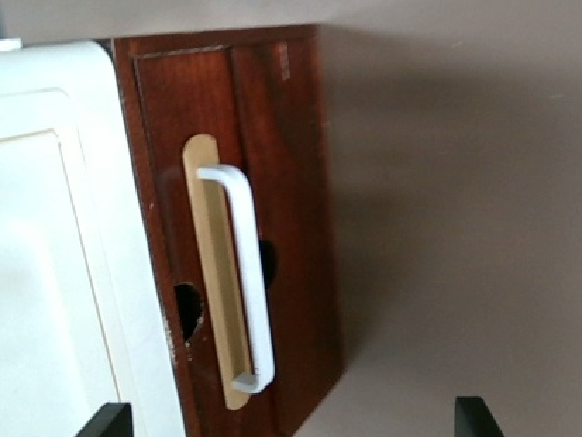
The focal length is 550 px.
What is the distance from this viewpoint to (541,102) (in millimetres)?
371

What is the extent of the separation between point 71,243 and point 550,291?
0.343 meters

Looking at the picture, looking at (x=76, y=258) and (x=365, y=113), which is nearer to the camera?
(x=76, y=258)

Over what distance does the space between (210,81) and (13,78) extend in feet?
0.426

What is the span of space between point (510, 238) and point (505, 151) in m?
0.071

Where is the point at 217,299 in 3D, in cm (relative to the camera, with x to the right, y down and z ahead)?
(-5.0, 5.6, 38.5)

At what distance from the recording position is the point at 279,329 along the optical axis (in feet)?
1.502

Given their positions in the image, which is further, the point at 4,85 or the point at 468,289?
the point at 468,289

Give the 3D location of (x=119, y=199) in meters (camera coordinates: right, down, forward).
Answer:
(-0.095, -0.011, 0.313)

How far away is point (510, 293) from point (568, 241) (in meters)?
0.066

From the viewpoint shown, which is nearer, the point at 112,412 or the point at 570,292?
the point at 112,412

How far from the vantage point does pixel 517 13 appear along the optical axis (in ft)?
1.183

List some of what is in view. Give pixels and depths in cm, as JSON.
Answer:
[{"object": "white bar handle", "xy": [245, 277], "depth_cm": 36.5}]

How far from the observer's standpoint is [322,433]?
2.043 feet

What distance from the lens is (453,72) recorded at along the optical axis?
0.400 m

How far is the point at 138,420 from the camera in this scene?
1.132ft

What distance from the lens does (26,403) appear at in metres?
0.283

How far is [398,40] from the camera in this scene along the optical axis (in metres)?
0.415
